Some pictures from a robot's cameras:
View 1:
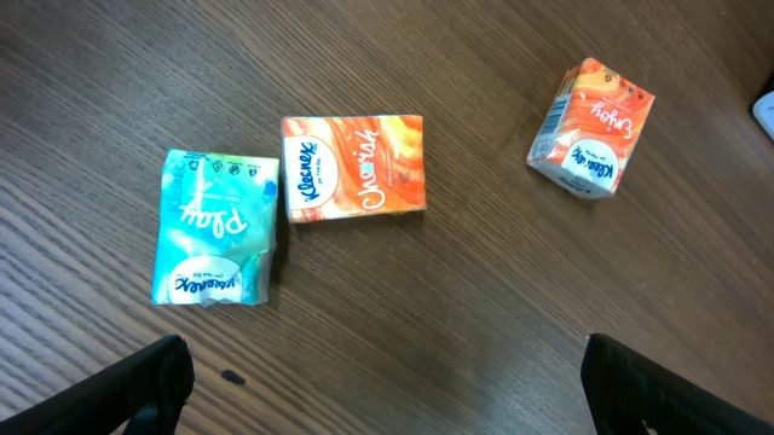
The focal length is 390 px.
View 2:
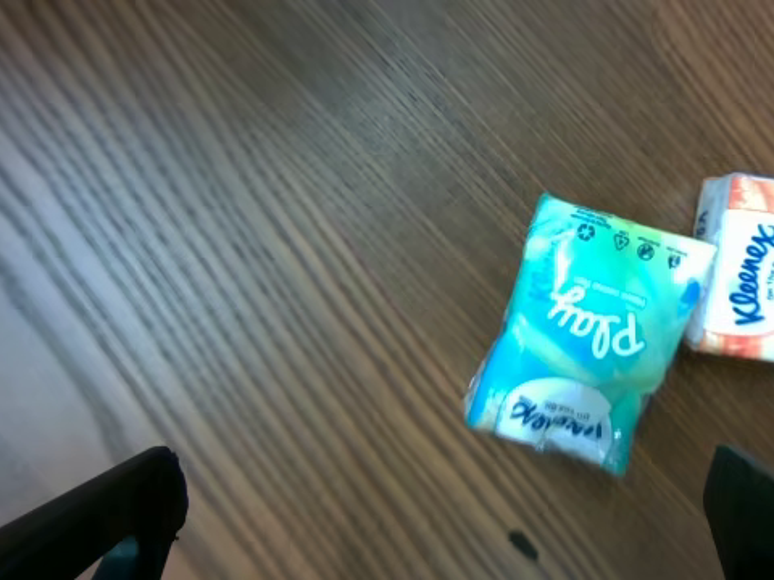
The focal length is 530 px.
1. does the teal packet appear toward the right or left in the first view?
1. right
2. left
2
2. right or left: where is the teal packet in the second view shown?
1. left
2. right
2
